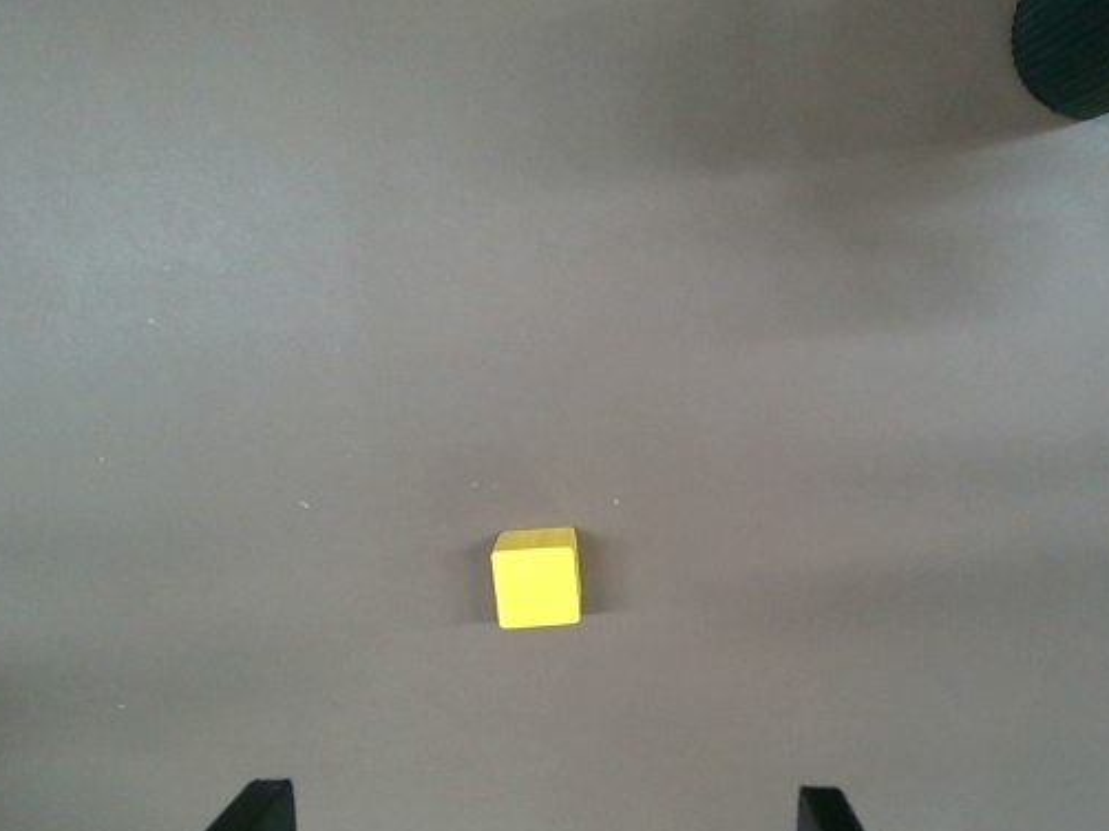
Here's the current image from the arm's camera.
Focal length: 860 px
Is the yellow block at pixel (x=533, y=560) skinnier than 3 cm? No.
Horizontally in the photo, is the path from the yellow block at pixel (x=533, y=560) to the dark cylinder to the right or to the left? Right.
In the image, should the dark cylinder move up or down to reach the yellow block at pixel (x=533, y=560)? Down.
